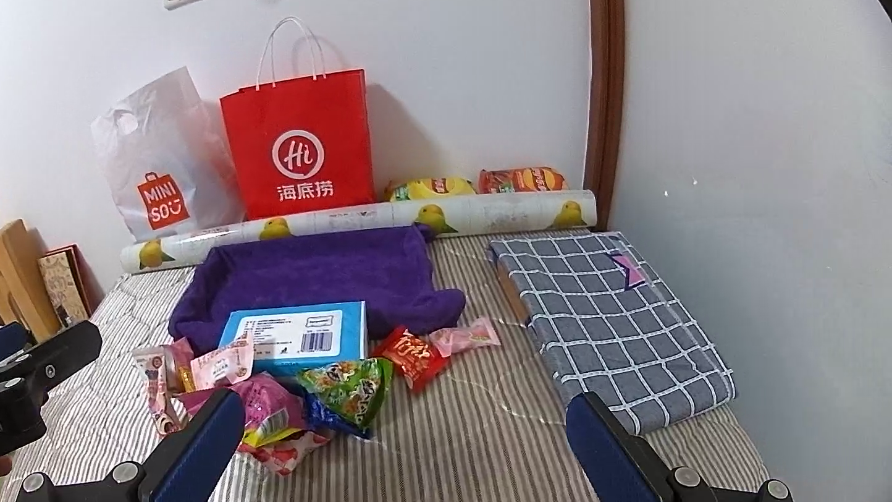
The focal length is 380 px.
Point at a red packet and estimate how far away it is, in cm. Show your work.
Pixel: (410, 355)
Opposite edges: (388, 335), (434, 378)
Span in pixels = √((434 − 388)² + (378 − 335)²) = 63 px
Physical span ≈ 7.0 cm
Depth = focal length × physical span ÷ span in pixels = 380 × 7.0 ÷ 63 = 42.2 cm
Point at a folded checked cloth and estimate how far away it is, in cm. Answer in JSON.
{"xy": [608, 313], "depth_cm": 41.9}
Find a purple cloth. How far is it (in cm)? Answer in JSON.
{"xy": [311, 277], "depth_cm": 55.5}
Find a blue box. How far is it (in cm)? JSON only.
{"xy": [295, 336], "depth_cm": 36.8}
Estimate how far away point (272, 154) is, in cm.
56.5
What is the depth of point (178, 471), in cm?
6.9
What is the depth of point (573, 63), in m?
0.62
